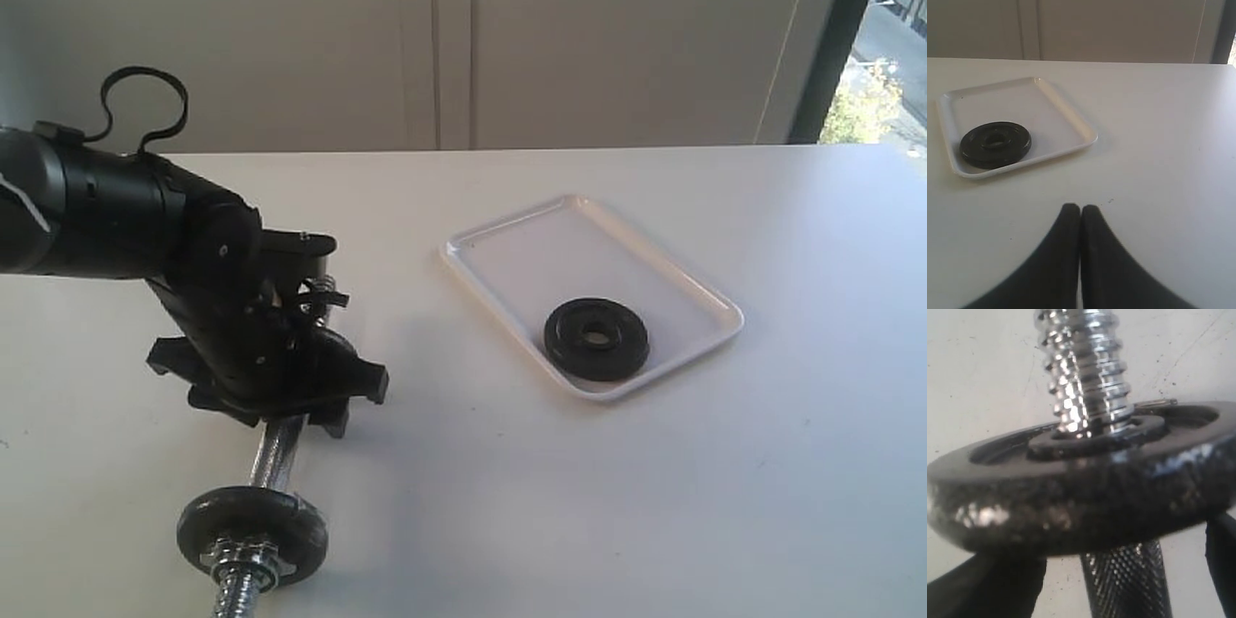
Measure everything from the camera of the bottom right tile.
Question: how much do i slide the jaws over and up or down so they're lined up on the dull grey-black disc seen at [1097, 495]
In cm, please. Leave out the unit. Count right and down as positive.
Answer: -1, -5

